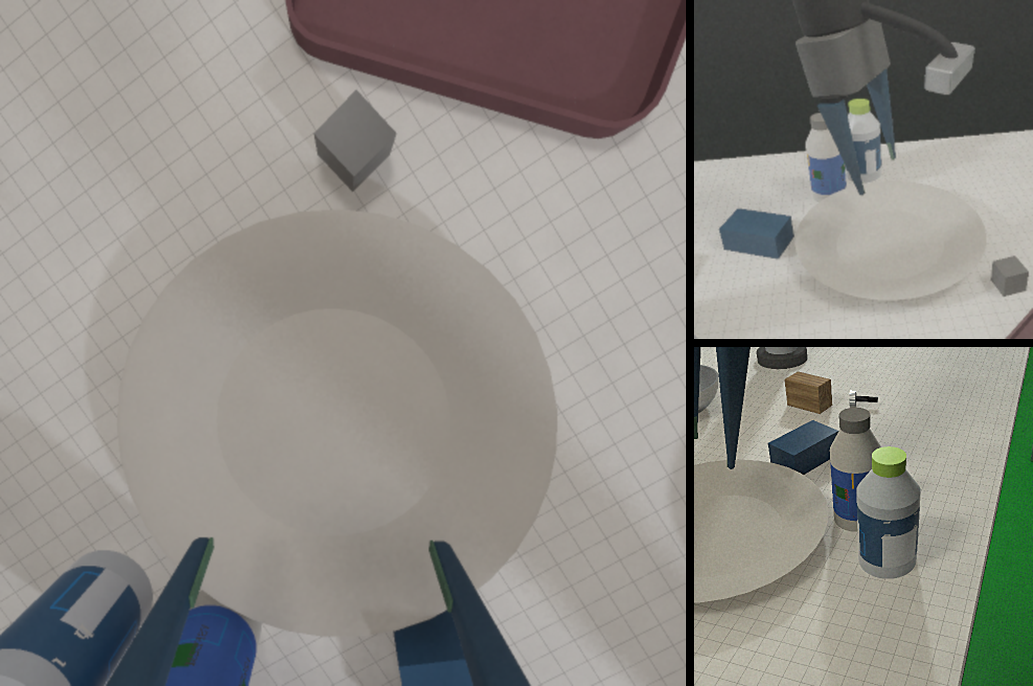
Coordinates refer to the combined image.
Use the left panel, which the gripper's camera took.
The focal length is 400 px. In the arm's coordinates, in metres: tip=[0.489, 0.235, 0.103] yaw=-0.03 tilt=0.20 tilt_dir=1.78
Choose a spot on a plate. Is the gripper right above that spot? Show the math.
Plate: at (336, 421)
Where the gripper would land: (329, 445)
Error right in the image ≈ 0.004 m
Error up in the image ≈ 0.015 m
Image right, in the arm's axes = (cos(yaw), sin(yaw)) = (cos(-0.03), sin(-0.03)) = (1.000, -0.030)
Image up, in the arm's axes = (-sin(yaw), cos(yaw)) = (0.030, 1.000)
Move = error right * image right + error up * image up = 0.004 * (1.000, -0.030) + 0.015 * (0.030, 1.000) = (0.004, 0.015) m
Goal = tip + move = (0.489, 0.235) + (0.004, 0.015) = (0.493, 0.250) m
Distance to move = sqrt(0.004^2 + 0.015^2) = 0.016 m
Lined up (within 0.02 m)? 0.016 < 0.02, so yes
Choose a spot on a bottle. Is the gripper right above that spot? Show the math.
Bottle: at (71, 628)
Where the gripper would land: (329, 445)
Error right in the image ≈ -0.126 m
Error up in the image ≈ -0.079 m
Image right, in the arm's axes = (cos(yaw), sin(yaw)) = (cos(-0.03), sin(-0.03)) = (1.000, -0.030)
Image up, in the arm's axes = (-sin(yaw), cos(yaw)) = (0.030, 1.000)
Move = error right * image right + error up * image up = -0.126 * (1.000, -0.030) + (-0.079) * (0.030, 1.000) = (-0.128, -0.075) m
Goal = tip + move = (0.489, 0.235) + (-0.128, -0.075) = (0.361, 0.160) m
Distance to move = sqrt((-0.128)^2 + (-0.075)^2) = 0.148 m
Lined up (within 0.02 m)? 0.148 >= 0.02, so no
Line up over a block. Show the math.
Block: at (355, 140)
Where the gripper would land: (329, 445)
Error right in the image ≈ 0.010 m
Error up in the image ≈ 0.160 m
Image right, in the arm's axes = (cos(yaw), sin(yaw)) = (cos(-0.03), sin(-0.03)) = (1.000, -0.030)
Image up, in the arm's axes = (-sin(yaw), cos(yaw)) = (0.030, 1.000)
Move = error right * image right + error up * image up = 0.010 * (1.000, -0.030) + 0.160 * (0.030, 1.000) = (0.015, 0.160) m
Goal = tip + move = (0.489, 0.235) + (0.015, 0.160) = (0.504, 0.395) m
Distance to move = sqrt(0.015^2 + 0.160^2) = 0.161 m
Already lined up (within 0.02 m)? 0.161 >= 0.02, so no
